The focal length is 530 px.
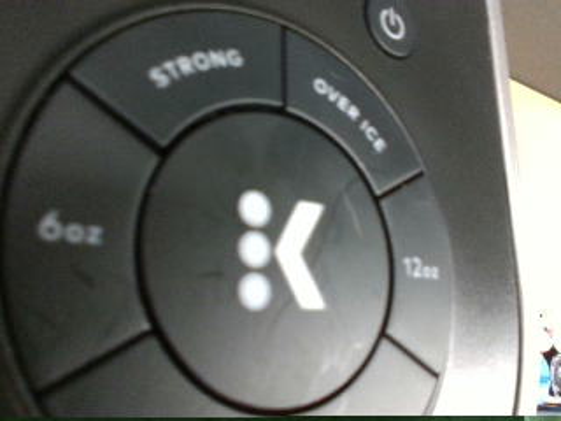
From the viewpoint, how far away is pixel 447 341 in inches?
3.37

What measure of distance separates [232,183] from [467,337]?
49 millimetres

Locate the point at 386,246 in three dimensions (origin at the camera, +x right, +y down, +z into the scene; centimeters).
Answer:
(1.5, 0.6, 8.2)

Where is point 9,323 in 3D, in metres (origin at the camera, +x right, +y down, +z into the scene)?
(-0.026, 0.011, 0.051)

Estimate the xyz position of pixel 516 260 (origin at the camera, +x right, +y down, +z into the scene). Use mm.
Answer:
(43, 10, 102)

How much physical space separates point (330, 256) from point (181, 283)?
0.02 m

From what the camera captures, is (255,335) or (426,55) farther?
(426,55)

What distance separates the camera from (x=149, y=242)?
0.06 metres

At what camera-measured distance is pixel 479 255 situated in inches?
3.77

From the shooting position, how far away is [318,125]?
0.08m

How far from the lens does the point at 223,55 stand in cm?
7.1

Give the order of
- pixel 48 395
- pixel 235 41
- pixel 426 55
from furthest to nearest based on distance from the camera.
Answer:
pixel 426 55, pixel 235 41, pixel 48 395

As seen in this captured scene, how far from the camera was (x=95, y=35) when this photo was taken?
62mm

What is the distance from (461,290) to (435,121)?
0.03 m

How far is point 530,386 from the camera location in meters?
0.10

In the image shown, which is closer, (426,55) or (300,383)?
(300,383)

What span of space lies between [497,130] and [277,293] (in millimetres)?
64

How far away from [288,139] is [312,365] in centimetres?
3.1

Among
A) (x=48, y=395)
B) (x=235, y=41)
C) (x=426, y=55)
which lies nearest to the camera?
(x=48, y=395)

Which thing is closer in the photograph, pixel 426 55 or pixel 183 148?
pixel 183 148

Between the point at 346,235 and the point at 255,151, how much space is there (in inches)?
0.72

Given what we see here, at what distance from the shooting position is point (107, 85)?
0.06 metres

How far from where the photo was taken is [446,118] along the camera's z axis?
0.322 ft
